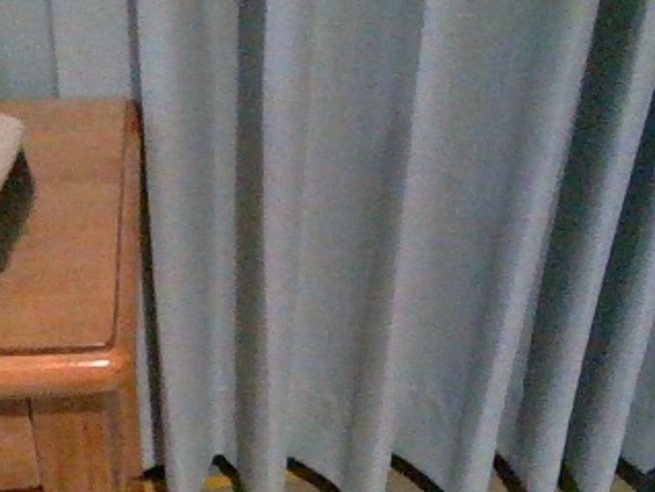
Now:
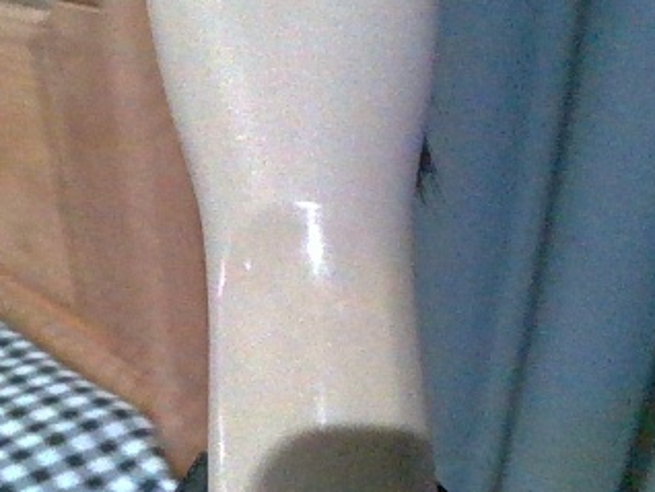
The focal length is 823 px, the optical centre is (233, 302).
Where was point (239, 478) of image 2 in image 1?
moved
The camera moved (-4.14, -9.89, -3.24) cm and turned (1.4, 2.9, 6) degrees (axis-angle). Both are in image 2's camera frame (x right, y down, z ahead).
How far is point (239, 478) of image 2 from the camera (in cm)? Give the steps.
Match in image 1: it moved, so can't triangulate
Estimated depth ≈ 7.7 cm
